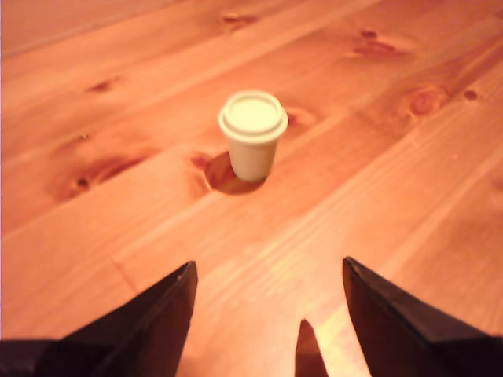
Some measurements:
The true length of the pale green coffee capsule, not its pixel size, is 49 mm.
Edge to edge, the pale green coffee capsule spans 33 mm.
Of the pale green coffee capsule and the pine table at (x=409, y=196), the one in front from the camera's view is the pale green coffee capsule.
